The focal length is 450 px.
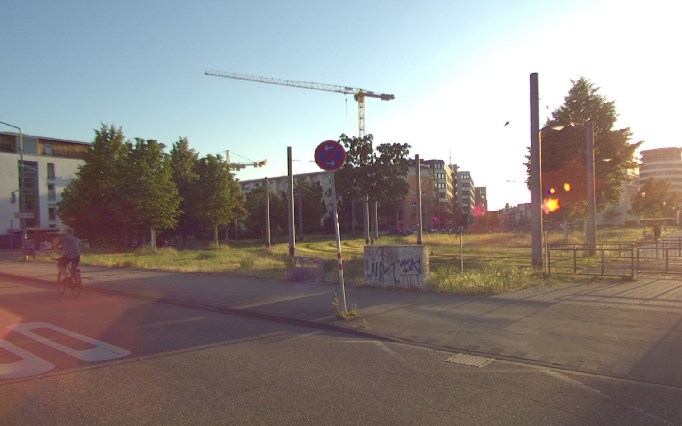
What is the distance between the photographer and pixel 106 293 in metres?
12.7

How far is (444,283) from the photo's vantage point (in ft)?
33.6

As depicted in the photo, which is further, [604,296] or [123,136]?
[123,136]

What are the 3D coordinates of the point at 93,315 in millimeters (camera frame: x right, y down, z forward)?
(-4879, 1970, 8901)

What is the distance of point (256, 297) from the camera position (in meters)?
10.3

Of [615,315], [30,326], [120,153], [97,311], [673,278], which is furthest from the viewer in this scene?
[120,153]

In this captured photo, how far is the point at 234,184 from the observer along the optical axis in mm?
42487

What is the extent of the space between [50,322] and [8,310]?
8.57ft

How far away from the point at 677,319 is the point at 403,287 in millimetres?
5421

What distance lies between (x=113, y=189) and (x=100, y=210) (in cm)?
201

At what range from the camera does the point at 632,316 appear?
22.3 feet

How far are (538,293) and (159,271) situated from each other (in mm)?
14402

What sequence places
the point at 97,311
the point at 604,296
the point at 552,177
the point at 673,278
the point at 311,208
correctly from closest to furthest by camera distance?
the point at 604,296
the point at 97,311
the point at 673,278
the point at 552,177
the point at 311,208

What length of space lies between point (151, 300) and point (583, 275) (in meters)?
11.6

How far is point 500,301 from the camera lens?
841 cm

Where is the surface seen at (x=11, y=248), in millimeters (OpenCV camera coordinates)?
(-35107, 3685, 48578)

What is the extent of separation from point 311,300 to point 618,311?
5535mm

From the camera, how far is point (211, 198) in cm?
3943

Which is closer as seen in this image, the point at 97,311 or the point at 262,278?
the point at 97,311

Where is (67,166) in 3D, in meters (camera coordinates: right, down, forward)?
(-38.84, -6.42, 65.17)

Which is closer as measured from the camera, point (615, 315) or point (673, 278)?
point (615, 315)

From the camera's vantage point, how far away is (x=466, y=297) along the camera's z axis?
9.14 metres

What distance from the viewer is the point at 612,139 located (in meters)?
26.8
